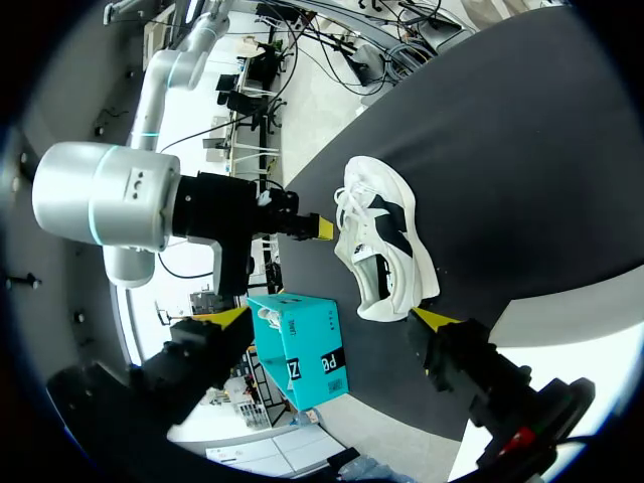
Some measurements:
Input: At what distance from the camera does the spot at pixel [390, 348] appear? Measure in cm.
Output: 36.8 centimetres
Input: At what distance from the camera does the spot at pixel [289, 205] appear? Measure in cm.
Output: 18.7 centimetres
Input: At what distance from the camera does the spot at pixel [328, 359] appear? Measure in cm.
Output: 47.5 centimetres
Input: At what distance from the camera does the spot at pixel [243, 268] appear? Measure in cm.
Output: 17.8 centimetres
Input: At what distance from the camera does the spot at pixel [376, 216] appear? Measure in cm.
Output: 29.5 centimetres
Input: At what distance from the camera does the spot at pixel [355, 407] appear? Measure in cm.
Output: 165.7 centimetres
